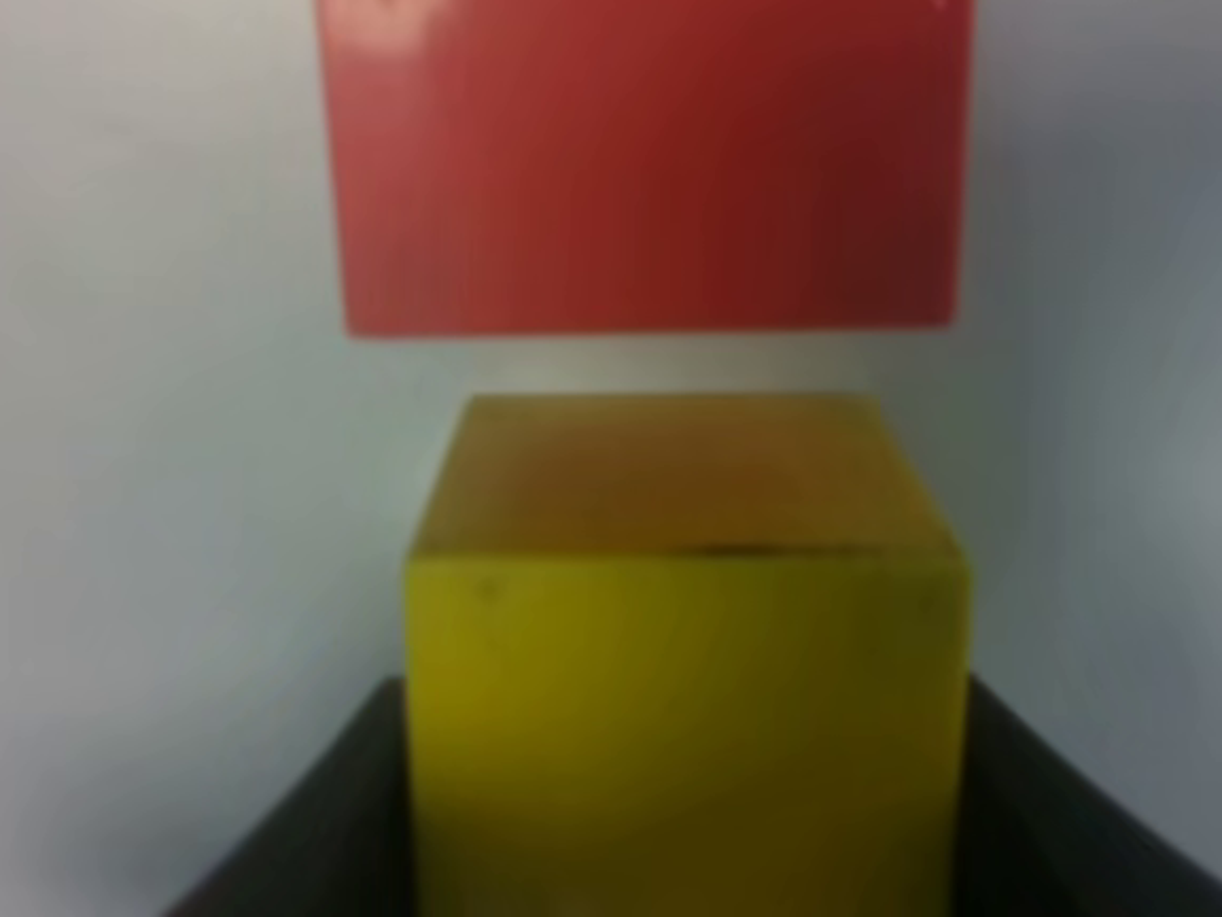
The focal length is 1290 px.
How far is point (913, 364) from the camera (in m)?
0.12
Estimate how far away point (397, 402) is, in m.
0.12
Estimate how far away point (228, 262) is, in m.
0.11
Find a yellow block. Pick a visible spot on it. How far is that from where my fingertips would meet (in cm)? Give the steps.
Where the fingertips would meet: pixel (640, 731), depth: about 12.0 cm
Yellow block: pixel (686, 608), depth: about 9.5 cm
Forward = object depth - fingertip depth = 9.5 - 12.0 = -2.5 cm
Right of the fingertips: about 0.3 cm
Down from the fingertips: about -1.5 cm
Distance = sqrt(forward^2 + right^2 + down^2) = sqrt((-2.5)^2 + 0.3^2 + (-1.5)^2) = 2.9 cm
